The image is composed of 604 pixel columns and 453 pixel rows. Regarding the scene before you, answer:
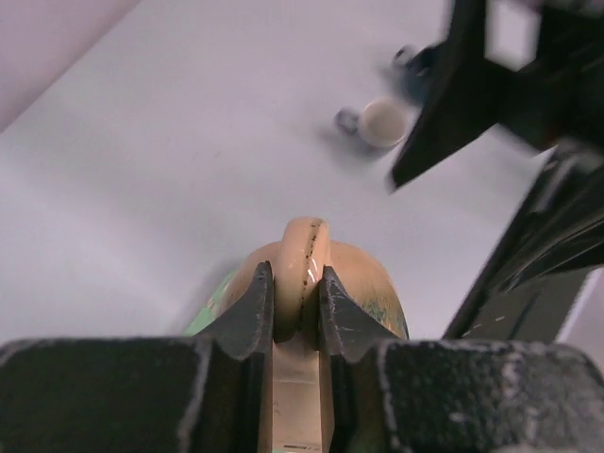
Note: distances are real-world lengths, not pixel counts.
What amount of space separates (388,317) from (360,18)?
616 millimetres

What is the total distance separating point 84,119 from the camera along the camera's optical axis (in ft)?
1.807

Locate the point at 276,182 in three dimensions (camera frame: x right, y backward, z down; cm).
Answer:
(-4.4, -55.6, -7.0)

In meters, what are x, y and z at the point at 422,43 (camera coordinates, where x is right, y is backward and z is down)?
(0.200, -0.625, -0.317)

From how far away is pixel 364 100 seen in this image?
0.595m

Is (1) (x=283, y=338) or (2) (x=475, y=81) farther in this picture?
(2) (x=475, y=81)

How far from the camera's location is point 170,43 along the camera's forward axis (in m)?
0.588

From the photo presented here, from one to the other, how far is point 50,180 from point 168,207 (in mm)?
174

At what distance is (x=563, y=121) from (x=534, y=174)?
0.467 m

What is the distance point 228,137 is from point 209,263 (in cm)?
19.5

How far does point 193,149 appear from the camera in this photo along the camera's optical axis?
556mm

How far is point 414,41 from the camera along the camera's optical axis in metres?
0.624

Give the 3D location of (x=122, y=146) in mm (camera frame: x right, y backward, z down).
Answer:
(-274, -548, -124)

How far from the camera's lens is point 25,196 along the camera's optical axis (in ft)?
1.709

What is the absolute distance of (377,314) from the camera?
6.20 inches

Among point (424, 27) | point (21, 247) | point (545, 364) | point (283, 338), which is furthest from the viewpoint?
point (424, 27)

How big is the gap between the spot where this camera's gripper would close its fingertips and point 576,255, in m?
0.126

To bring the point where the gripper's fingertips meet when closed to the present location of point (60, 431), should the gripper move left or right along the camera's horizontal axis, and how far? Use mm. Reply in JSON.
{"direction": "left", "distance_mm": 18}

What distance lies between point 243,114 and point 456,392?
586 mm

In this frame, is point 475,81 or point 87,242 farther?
point 87,242

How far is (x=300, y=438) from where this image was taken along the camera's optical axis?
15.4cm

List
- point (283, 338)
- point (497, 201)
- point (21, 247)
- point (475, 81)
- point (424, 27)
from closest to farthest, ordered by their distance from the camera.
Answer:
point (283, 338)
point (475, 81)
point (21, 247)
point (497, 201)
point (424, 27)

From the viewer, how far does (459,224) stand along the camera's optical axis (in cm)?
56.6

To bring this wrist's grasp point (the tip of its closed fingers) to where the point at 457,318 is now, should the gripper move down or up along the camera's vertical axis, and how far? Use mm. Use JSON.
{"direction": "down", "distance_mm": 113}

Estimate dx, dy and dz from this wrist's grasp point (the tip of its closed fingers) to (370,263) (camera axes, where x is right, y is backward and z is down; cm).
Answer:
(3.3, -2.9, -0.1)

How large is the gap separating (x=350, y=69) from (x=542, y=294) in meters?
0.462
